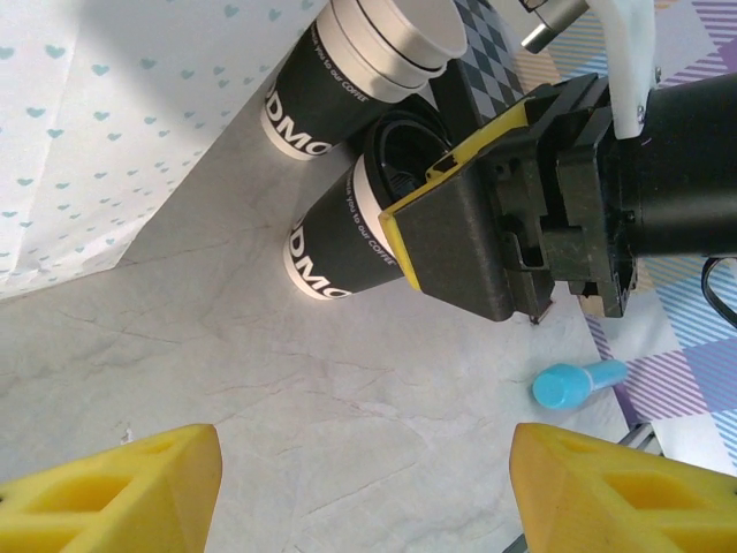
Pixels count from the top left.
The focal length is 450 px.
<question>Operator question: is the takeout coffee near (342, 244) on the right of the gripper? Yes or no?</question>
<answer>no</answer>
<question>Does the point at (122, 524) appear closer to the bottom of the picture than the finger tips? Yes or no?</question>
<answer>yes</answer>
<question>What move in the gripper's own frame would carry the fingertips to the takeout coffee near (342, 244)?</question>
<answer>1.2 cm to the left, 2.6 cm down, 17.8 cm forward</answer>
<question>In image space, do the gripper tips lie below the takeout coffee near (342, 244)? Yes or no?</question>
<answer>yes</answer>
